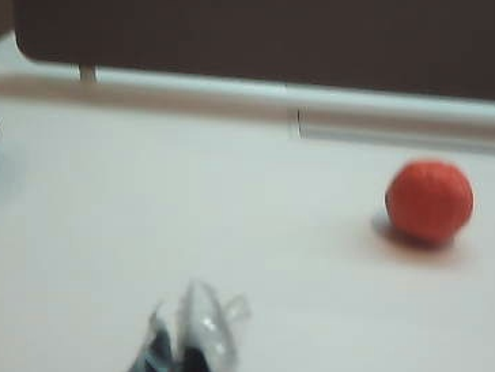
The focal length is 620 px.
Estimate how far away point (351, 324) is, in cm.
45.2
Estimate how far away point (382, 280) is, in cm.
50.7
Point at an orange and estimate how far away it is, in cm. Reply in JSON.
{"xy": [429, 198], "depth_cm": 53.5}
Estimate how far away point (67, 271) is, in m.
0.488
